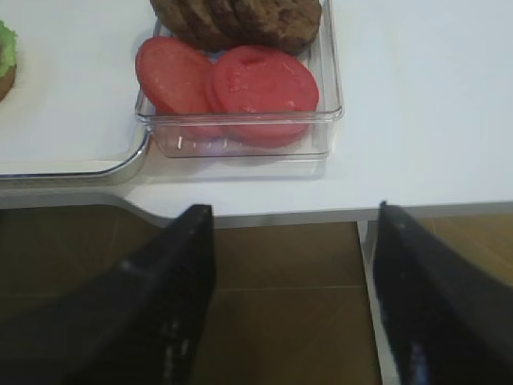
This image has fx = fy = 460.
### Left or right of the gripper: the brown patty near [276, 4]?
Left, judging by the image.

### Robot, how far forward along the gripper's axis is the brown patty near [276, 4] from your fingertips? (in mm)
About 275 mm.

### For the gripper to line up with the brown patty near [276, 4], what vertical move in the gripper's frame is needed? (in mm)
36 mm up in the wrist view.

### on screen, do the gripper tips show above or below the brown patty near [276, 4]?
The gripper tips appear below the brown patty near [276, 4] in the image.

